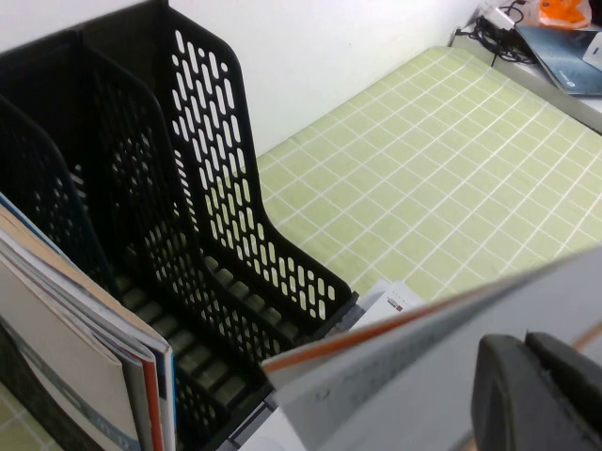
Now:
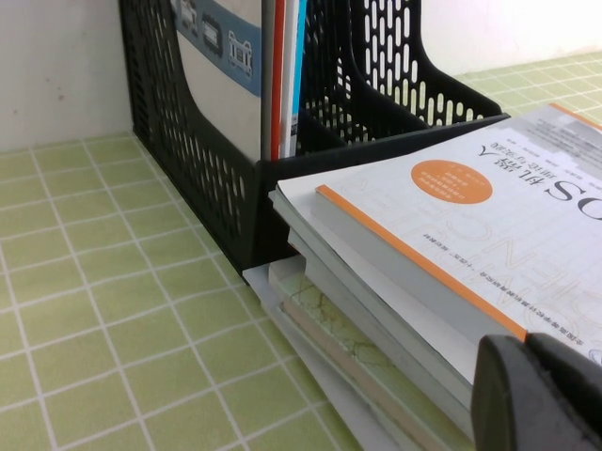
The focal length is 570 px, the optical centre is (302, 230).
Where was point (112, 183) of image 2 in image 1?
out of view
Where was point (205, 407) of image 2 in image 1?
out of view
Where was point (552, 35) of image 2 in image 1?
[368, 76]
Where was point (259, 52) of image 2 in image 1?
[137, 450]
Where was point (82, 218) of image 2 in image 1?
out of view
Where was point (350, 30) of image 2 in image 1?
[187, 191]
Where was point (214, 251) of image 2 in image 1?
out of view
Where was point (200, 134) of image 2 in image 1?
[69, 422]
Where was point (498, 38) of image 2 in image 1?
[321, 100]
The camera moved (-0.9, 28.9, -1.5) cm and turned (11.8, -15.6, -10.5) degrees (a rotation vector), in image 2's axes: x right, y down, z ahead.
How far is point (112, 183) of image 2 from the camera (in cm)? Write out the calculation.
Same point in image 1: out of view, so can't triangulate
Depth: about 54.1 cm
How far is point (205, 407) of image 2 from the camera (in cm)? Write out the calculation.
Same point in image 1: out of view, so can't triangulate
Depth: about 36.2 cm
